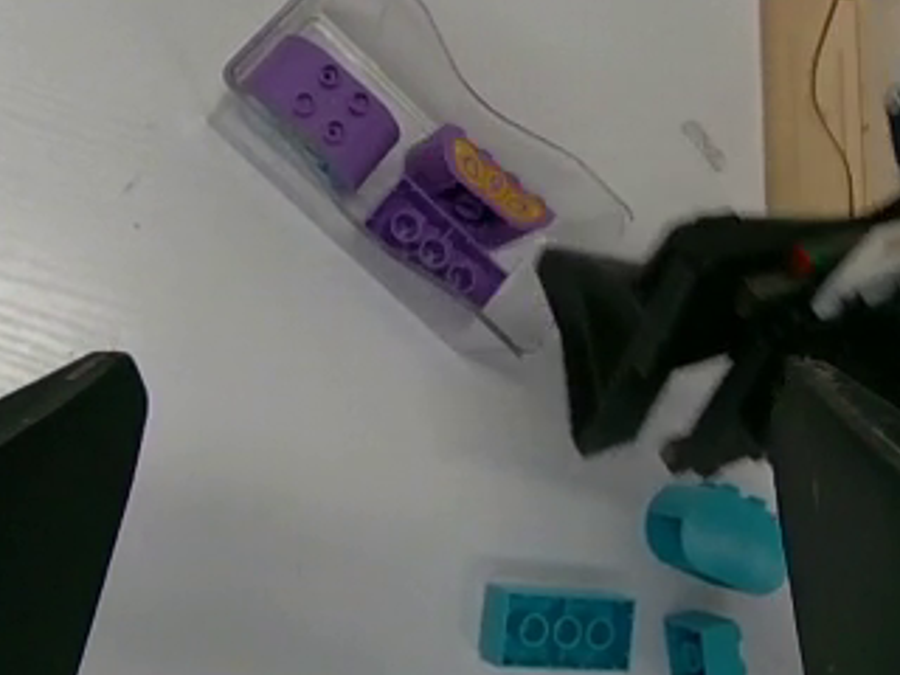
Looking at this image, is the small teal brick near (538, 628) placed to the right or the left of the purple brick near (319, 102)?
=> right
Is the width of the purple brick near (319, 102) shorter than 6cm? Reply YES or NO.
=> YES
Picture-wise, does getting the small teal brick near (538, 628) to the purple brick near (319, 102) require moving it down or up?
=> up
Does the small teal brick near (538, 628) have a width larger than 1cm? Reply YES or NO.
=> YES
